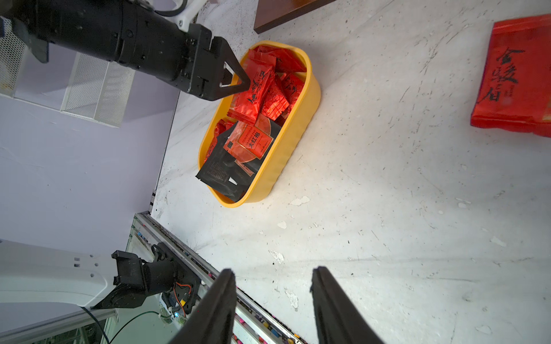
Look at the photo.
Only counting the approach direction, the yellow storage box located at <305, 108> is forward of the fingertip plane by 21 cm.
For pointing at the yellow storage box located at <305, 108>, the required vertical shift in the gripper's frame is up.
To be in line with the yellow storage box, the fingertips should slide 4 cm right.
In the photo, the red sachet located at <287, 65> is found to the right of the gripper.
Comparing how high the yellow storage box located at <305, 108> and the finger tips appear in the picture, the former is higher.
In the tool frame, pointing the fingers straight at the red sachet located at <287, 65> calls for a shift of 2 cm right and 9 cm up.
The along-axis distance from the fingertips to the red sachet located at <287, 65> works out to 28 cm.
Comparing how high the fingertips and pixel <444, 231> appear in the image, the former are lower.
